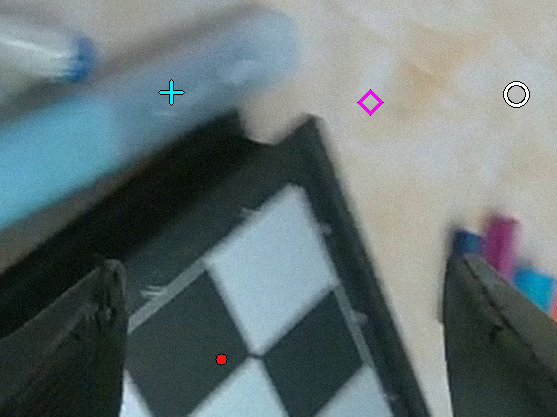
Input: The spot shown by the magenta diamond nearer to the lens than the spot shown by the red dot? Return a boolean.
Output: False
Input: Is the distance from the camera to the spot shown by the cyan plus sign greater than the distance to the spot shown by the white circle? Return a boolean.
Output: False
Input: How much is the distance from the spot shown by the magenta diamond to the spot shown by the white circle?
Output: 9.5 cm.
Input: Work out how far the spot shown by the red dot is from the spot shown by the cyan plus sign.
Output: 7.7 cm.
